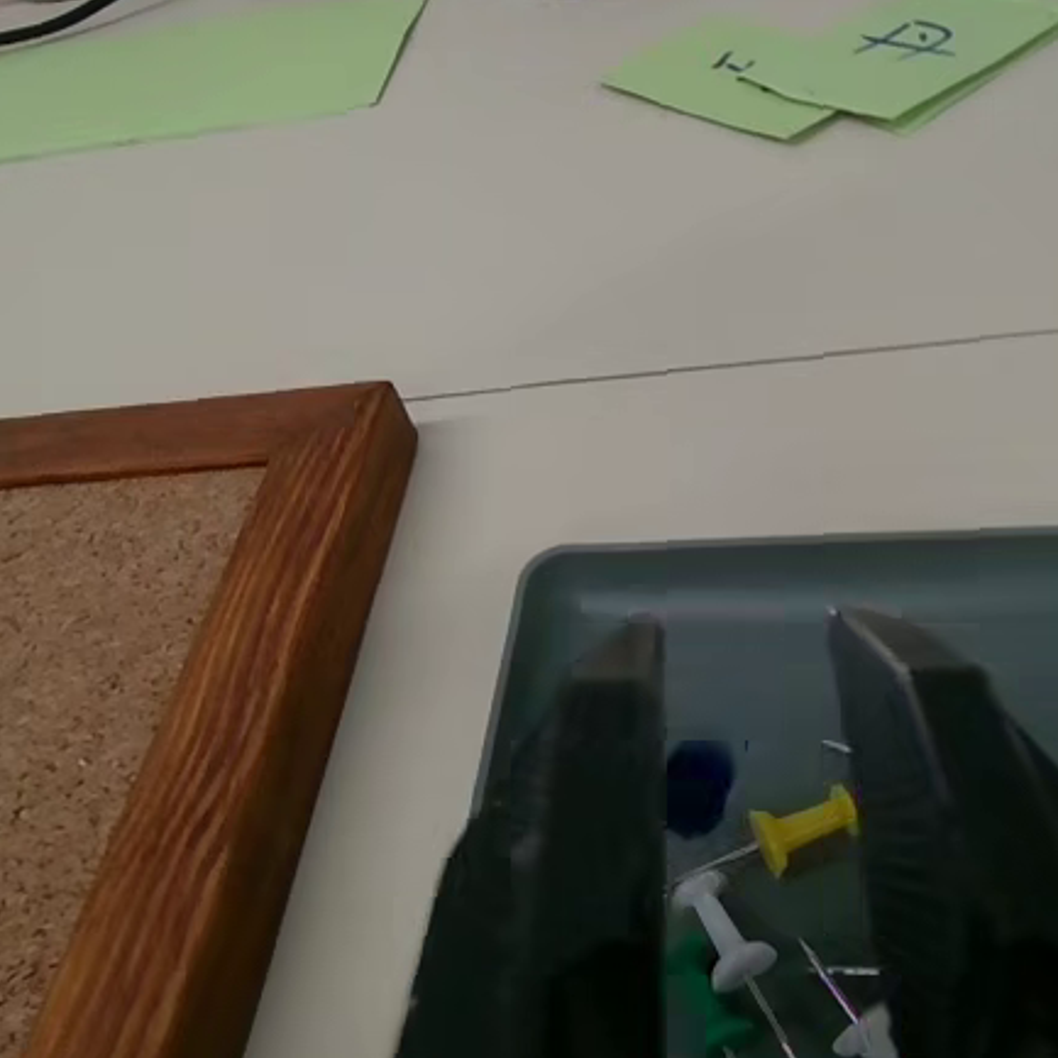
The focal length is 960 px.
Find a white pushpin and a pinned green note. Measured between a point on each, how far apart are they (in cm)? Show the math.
White pushpin: at (741, 959), depth ~ 11.5 cm
Pinned green note: at (893, 67), depth ~ 27.2 cm
Gap across the image ~ 19.5 cm
Depth gap = 27.2 - 11.5 = 15.7 cm
Distance = sqrt(gap across the image**2 + depth gap**2) = sqrt(19.5**2 + 15.7**2) = 25.0 cm
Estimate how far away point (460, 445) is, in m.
0.189
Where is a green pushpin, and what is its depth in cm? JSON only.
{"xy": [729, 1032], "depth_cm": 11.4}
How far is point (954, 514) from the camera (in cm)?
16.5
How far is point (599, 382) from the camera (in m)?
0.199
